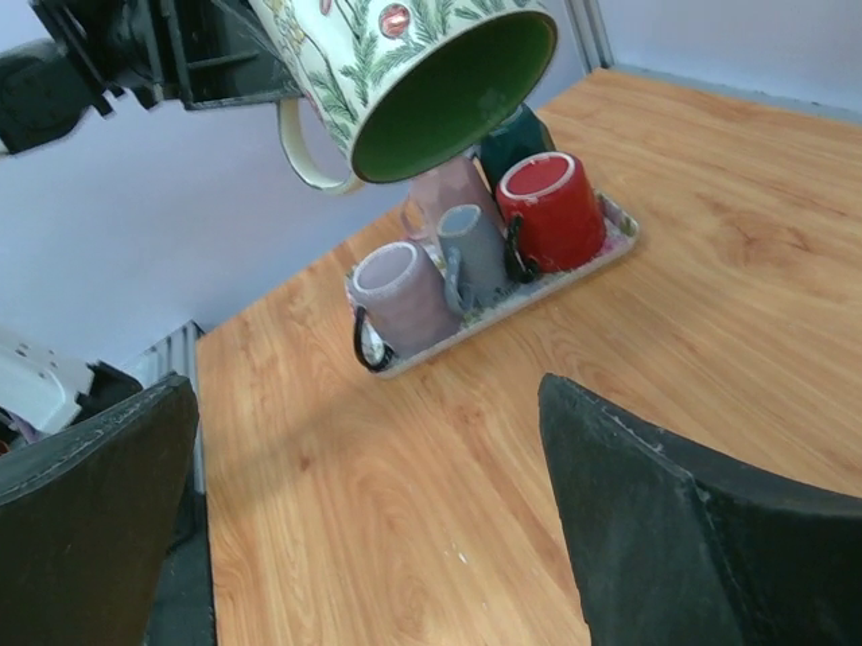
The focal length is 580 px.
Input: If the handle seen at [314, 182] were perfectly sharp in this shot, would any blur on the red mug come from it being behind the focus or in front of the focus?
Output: behind the focus
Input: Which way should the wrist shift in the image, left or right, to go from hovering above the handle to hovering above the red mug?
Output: right
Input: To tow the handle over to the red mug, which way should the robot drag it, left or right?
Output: right
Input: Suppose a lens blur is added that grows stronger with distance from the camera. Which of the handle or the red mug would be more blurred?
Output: the red mug
